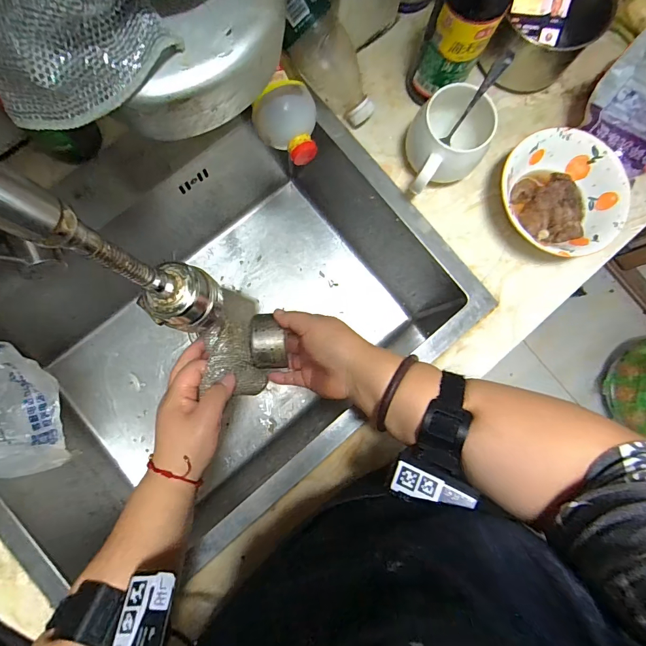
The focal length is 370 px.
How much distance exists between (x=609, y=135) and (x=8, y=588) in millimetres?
826

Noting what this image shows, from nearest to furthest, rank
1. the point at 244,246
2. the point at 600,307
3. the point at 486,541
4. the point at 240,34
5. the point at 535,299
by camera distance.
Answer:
the point at 240,34
the point at 486,541
the point at 535,299
the point at 244,246
the point at 600,307

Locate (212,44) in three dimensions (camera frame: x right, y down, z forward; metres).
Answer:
(-0.061, -0.154, 0.206)

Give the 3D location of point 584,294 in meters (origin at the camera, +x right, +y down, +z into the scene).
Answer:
(0.801, -0.087, 1.148)

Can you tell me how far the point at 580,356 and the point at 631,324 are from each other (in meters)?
0.212

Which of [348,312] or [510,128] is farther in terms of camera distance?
[348,312]

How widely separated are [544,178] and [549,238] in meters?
0.079

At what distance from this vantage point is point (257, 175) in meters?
0.591

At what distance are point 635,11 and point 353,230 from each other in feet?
1.480

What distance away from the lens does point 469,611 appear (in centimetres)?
19.7

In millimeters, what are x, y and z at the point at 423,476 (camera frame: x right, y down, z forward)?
(81, 123, 301)

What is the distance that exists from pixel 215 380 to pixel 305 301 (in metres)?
0.312

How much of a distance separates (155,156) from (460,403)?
1.429 feet

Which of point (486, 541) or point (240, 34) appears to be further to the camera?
point (486, 541)

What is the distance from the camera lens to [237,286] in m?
0.652

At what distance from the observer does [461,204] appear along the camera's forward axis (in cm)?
47.2

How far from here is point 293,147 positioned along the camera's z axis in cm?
41.8

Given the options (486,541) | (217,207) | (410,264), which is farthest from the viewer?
(217,207)

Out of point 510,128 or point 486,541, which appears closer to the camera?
point 486,541

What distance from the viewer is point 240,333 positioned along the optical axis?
1.372 feet

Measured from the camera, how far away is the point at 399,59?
48.1 cm

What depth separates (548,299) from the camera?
1.534 ft

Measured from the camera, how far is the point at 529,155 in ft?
1.462
